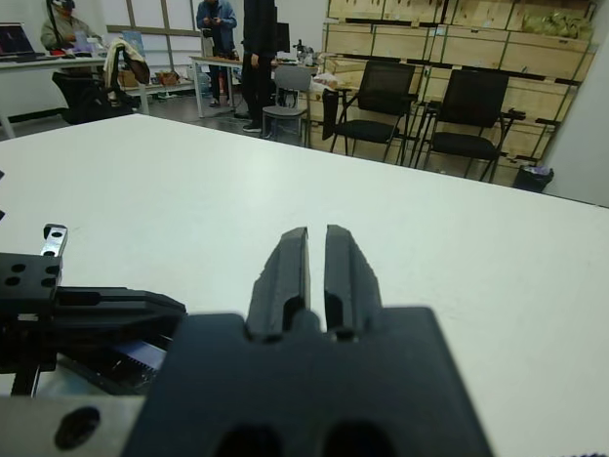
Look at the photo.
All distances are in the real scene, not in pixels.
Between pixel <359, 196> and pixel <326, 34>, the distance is 274.7 cm.
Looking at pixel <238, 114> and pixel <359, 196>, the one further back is pixel <238, 114>.
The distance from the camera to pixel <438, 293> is 28.5 cm.
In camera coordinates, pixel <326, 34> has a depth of 265.5 cm.
